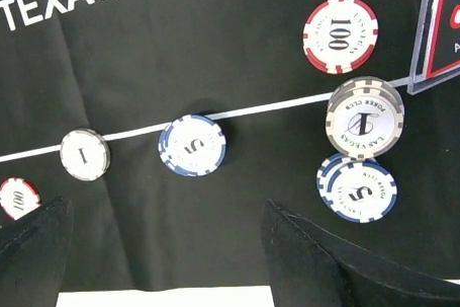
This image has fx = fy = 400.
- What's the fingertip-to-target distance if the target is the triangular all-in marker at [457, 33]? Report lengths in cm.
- 18.3 cm
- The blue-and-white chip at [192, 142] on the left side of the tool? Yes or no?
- no
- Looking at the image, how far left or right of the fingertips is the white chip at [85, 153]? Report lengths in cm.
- left by 6.3 cm
